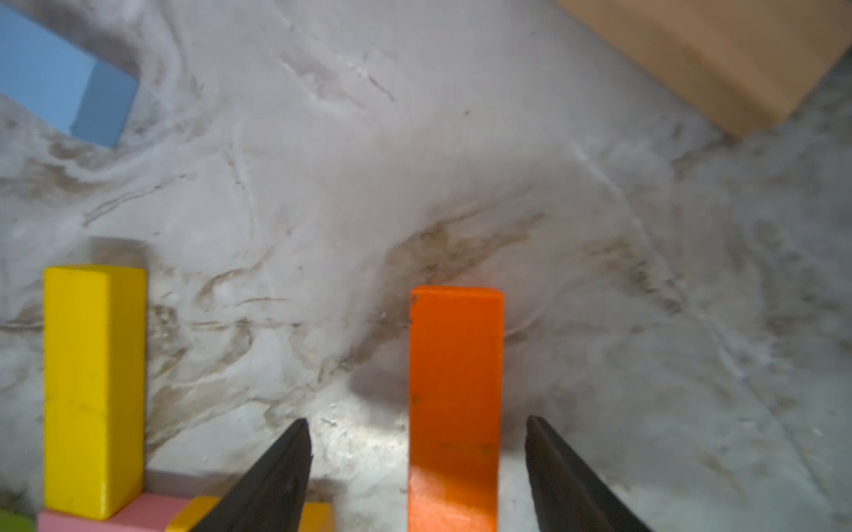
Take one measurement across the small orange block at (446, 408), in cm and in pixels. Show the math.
Actual size: about 2.8 cm
Opposite edges: (409, 408), (500, 409)
Apparent size = sqrt((500 - 409)^2 + (409 - 408)^2) = 91 px
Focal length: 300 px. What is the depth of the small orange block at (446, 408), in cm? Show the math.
Distance from the camera = focal length * actual size / apparent size = 300 * 2.8 / 91 = 9.2 cm
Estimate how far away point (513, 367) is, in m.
0.104
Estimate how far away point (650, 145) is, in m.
0.094
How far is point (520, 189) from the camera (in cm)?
10.0
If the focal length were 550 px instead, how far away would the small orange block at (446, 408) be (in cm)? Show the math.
Distance from the camera = focal length * actual size / apparent size = 550 * 2.8 / 91 = 16.9 cm
